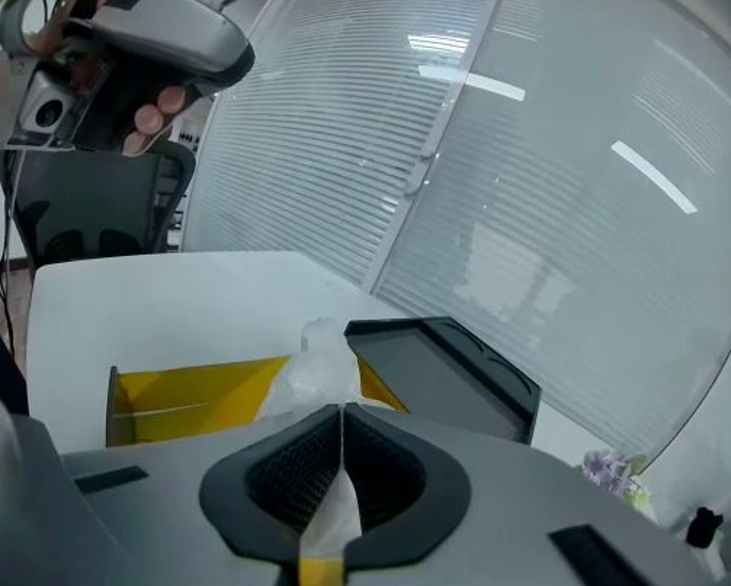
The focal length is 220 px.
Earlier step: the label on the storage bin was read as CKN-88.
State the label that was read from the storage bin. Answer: The storage bin's label was read as CKN-88.
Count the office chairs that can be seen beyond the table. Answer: There is one office chair in view.
Quick check: how far is the point at pixel (452, 368) from the wad at pixel (318, 362)? Answer: approx. 21.1 cm
Along the optical axis, what's the offset from the point at pixel (452, 368) to the spot at (225, 259)? Answer: approx. 12.7 cm
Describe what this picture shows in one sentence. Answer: A gripper with dark jaws is at a white table holding a crumpled white item by an open box with a yellow interior, with glass panels behind and a hand holding a grey device at the upper left.
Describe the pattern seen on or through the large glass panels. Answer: The glass panels show thin, closely spaced parallel lines, like those of window blinds.
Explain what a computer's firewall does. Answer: A firewall monitors network traffic and blocks or allows it according to security rules.
